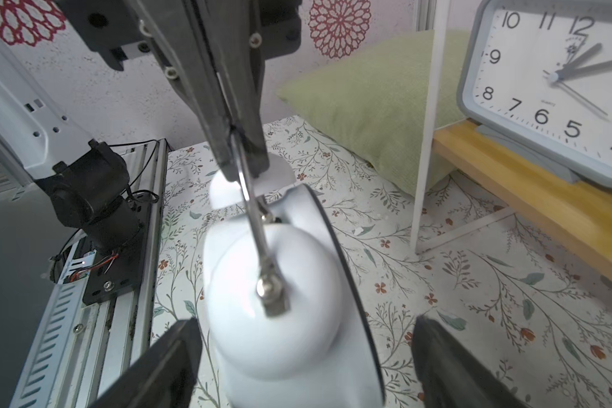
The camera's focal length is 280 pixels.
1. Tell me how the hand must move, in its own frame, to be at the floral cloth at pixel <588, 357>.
10.0 in right; 6.4 in down; 3.9 in forward
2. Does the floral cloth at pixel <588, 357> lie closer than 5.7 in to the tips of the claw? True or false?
false
